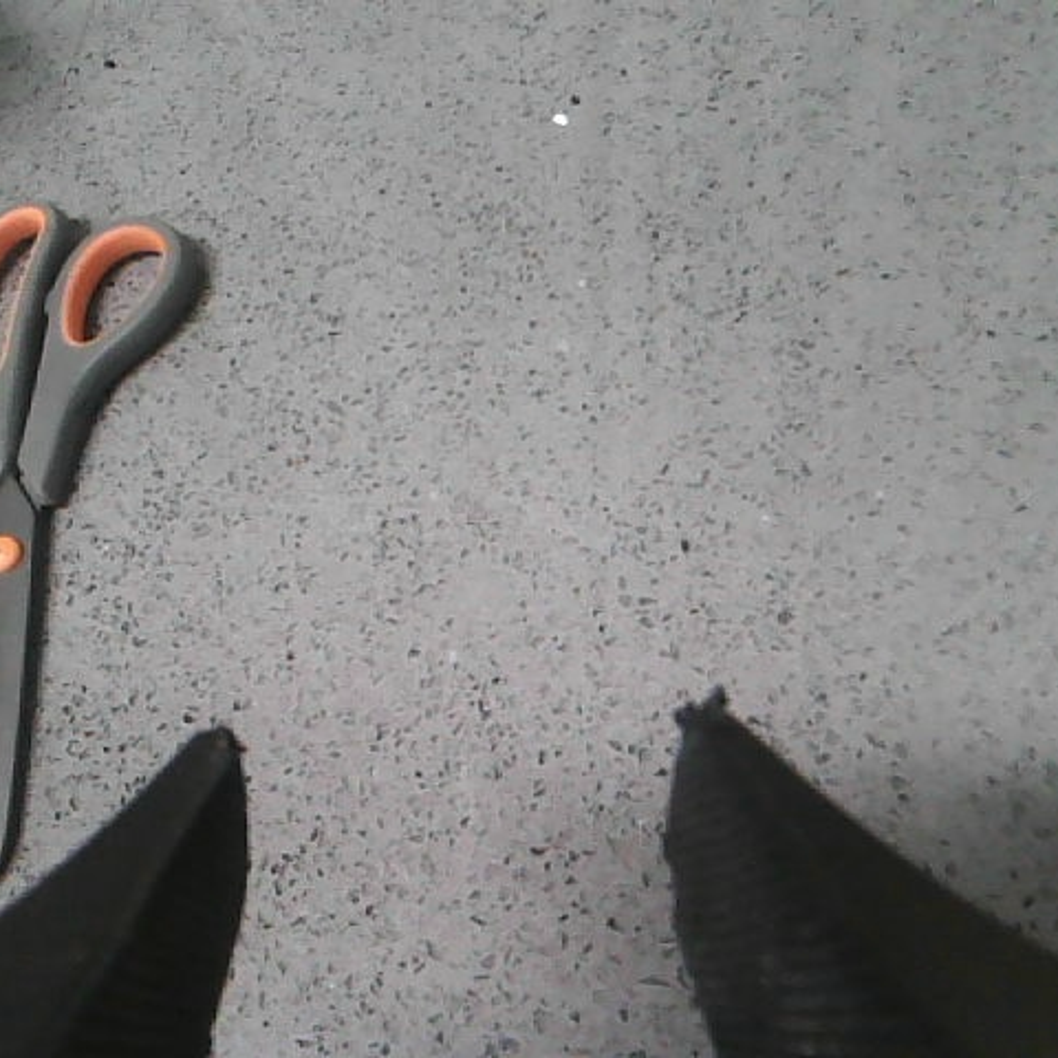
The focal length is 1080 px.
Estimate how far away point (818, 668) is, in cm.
23.0
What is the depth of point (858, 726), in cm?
22.3
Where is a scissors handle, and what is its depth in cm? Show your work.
Pixel: (82, 364)
Endpoints: (18, 454), (167, 225)
Apparent size = sqrt((167 - 18)^2 + (454 - 225)^2) = 273 px
Real size ≈ 8.1 cm
Depth = focal length * real size / apparent size = 1080 * 8.1 / 273 = 32.0 cm
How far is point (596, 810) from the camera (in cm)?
22.6
